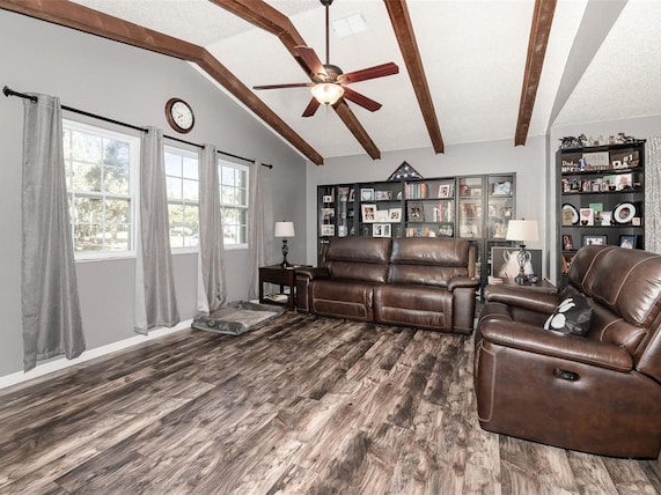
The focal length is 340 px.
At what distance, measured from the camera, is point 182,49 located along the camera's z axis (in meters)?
3.55

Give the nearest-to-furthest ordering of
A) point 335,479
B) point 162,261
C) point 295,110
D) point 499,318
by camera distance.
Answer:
point 335,479
point 499,318
point 162,261
point 295,110

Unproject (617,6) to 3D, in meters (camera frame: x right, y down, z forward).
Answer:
(1.85, -1.56, 2.22)

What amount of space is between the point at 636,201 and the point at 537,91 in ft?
5.57

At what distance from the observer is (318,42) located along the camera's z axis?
365 cm

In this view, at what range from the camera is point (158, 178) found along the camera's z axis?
3455 mm

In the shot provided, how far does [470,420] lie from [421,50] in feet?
11.6

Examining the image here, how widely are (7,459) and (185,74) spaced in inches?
150

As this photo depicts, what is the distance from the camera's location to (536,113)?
464 centimetres

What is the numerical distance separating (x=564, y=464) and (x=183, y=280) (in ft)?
12.4

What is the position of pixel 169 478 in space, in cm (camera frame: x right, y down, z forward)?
(-74, 106, 153)

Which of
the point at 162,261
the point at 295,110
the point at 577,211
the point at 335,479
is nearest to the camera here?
the point at 335,479

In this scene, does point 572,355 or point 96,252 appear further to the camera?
point 96,252

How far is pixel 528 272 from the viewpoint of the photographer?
4031 mm

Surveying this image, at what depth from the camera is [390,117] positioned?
504 centimetres

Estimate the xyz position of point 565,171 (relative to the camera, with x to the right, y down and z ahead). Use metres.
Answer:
(2.81, -0.91, 4.11)

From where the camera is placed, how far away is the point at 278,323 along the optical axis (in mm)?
4096

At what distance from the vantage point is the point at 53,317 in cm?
263

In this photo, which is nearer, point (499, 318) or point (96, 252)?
point (499, 318)

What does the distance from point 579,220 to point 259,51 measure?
4.28 m

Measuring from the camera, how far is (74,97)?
282 cm

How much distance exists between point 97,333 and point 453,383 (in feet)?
10.2

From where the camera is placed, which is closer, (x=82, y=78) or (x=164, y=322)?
(x=82, y=78)
